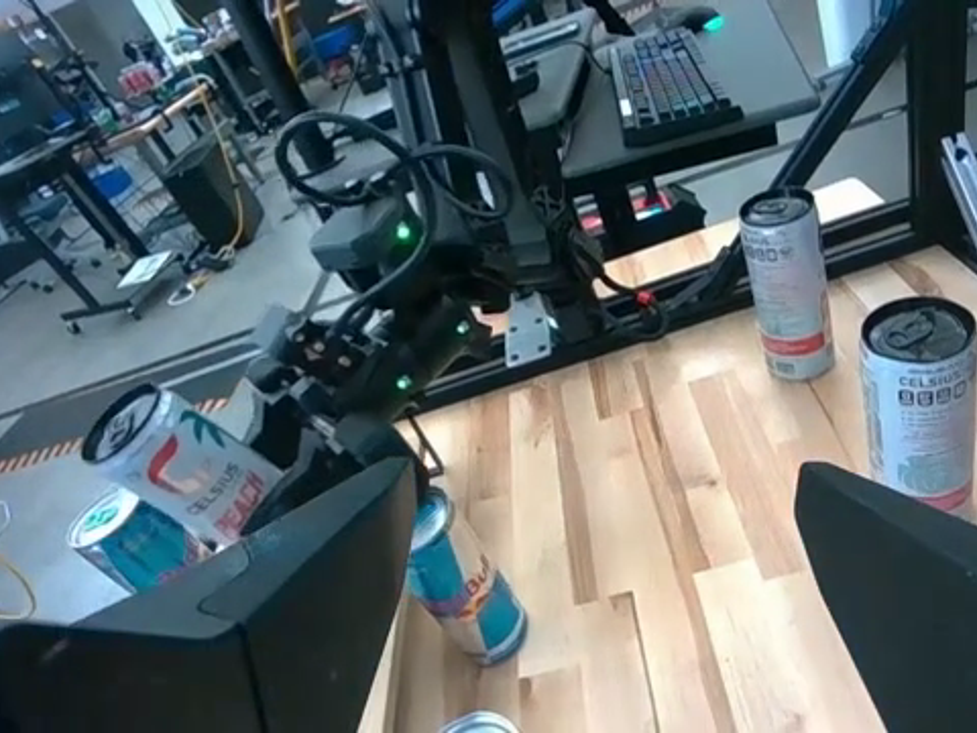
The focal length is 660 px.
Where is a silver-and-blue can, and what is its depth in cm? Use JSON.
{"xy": [456, 583], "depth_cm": 40.2}
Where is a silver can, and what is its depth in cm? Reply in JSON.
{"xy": [159, 448], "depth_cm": 35.2}
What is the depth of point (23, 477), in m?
2.800
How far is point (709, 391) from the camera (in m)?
0.589
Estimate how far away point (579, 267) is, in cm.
63.8
